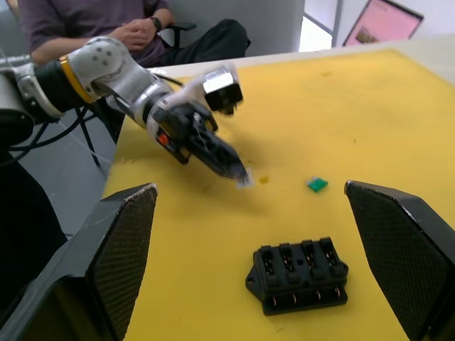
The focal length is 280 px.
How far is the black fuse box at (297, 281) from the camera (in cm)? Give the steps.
Actual span ≈ 4.7 cm
Endpoints: (292, 244), (301, 309)
Apparent span = sqrt((301 - 292)^2 + (309 - 244)^2) = 66 px
Distance from the camera = focal length * actual span / apparent span = 280 * 4.7 / 66 = 19.9 cm
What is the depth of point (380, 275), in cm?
8.2
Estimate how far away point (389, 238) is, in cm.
7.7
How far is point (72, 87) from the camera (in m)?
0.305
